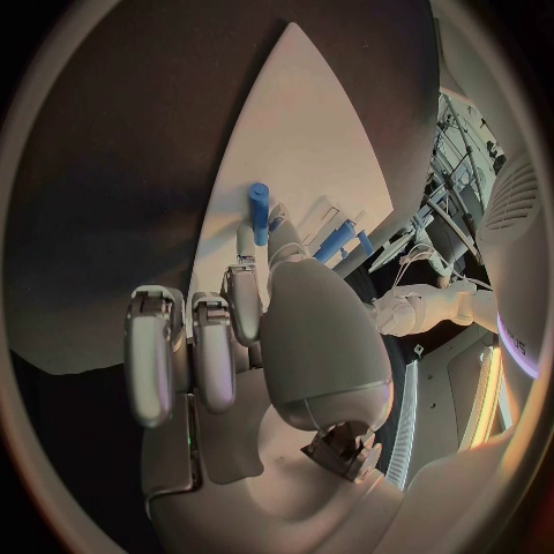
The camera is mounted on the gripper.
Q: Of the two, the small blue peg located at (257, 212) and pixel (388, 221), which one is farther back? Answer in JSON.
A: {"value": "pixel (388, 221)"}
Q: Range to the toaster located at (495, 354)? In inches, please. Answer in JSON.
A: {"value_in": null}
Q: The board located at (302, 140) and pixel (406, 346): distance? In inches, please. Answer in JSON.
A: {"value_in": 127.5}
